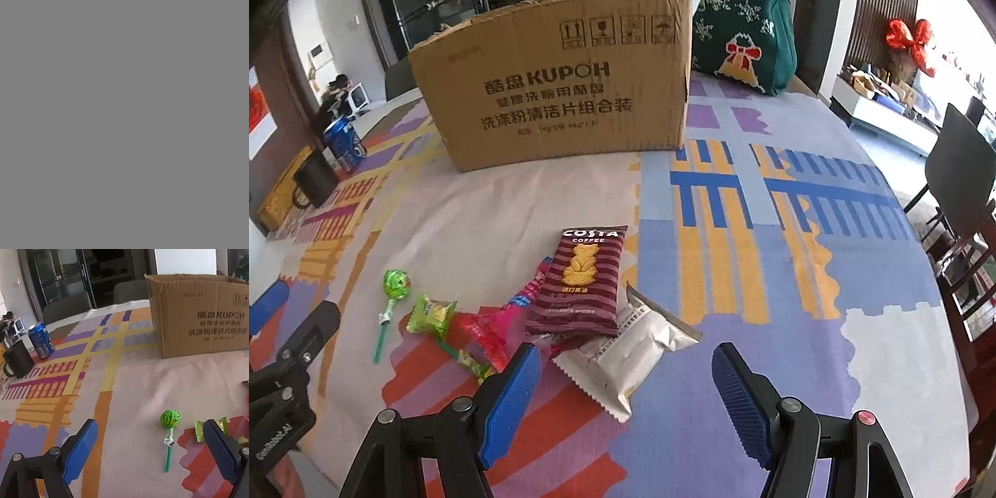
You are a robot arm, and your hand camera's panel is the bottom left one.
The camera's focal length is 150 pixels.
the green lollipop at (170, 418) observed depth	0.163 metres.
distance the point at (157, 261) to the cardboard box at (207, 315)	1.271 metres.
depth of the blue soda can at (42, 340)	0.390 metres.
estimated depth of the cardboard box at (207, 315)	0.209 metres.
3D distance between the green lollipop at (170, 418) and the blue soda can at (42, 340)	0.407 metres.
